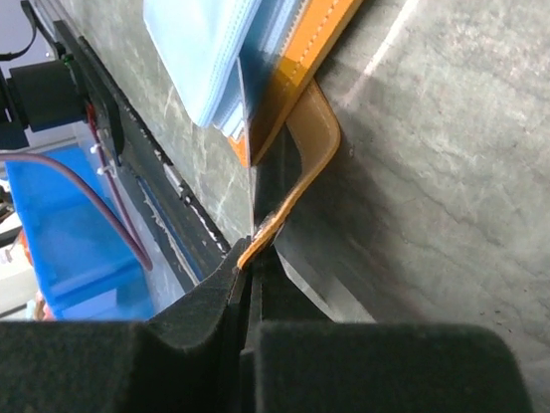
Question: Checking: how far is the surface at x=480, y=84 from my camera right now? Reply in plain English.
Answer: The surface at x=480, y=84 sits 7.8 centimetres from the camera.

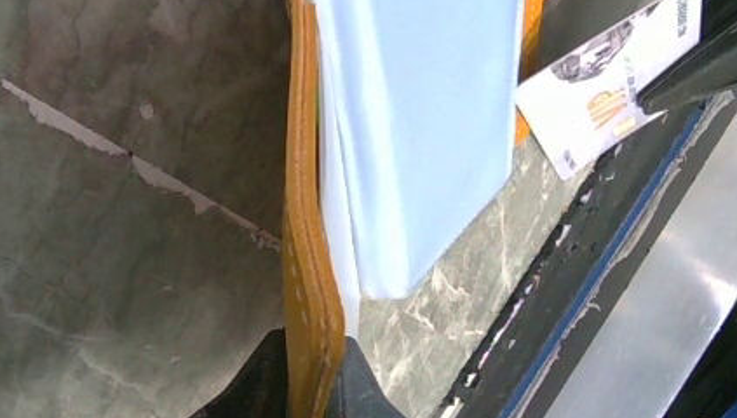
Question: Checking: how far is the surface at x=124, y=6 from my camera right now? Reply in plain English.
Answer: The surface at x=124, y=6 sits 11.7 centimetres from the camera.

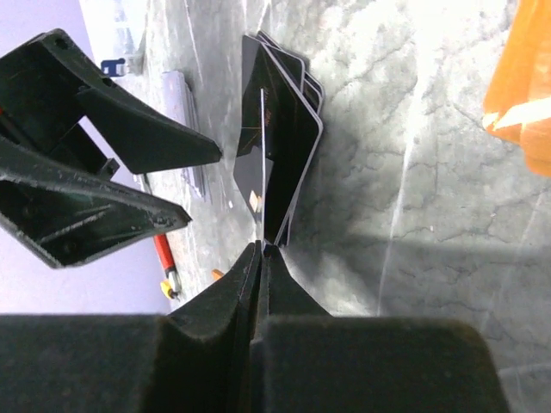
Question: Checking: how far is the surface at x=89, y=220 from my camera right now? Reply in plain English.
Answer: The surface at x=89, y=220 sits 20.2 centimetres from the camera.

